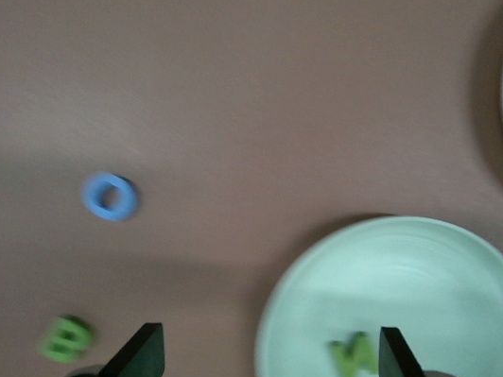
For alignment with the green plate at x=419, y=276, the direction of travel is right.
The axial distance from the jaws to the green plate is 10.6 cm.
